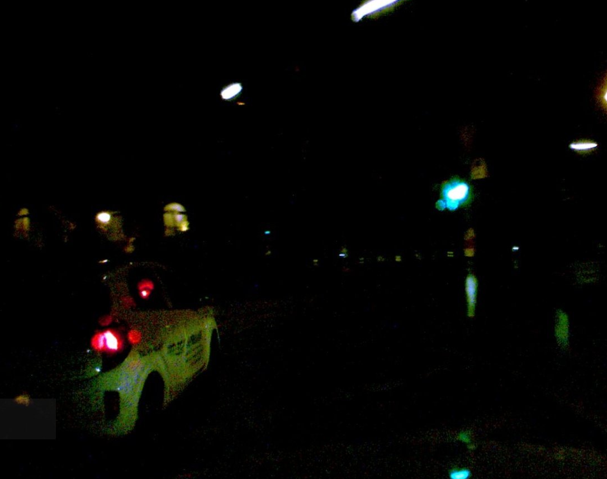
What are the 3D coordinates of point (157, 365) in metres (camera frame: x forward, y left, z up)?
(4.48, 1.08, -0.95)

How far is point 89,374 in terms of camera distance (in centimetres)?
376

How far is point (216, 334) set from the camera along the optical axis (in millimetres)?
6596

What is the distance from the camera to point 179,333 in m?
5.11

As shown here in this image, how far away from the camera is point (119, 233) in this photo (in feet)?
118

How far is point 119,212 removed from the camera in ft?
117

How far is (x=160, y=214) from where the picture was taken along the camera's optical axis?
35321 millimetres

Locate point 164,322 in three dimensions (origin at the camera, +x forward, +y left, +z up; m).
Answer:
(4.83, 1.12, -0.68)

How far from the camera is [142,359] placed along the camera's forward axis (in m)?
4.12

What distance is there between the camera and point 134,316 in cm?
437

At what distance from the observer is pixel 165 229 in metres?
35.1
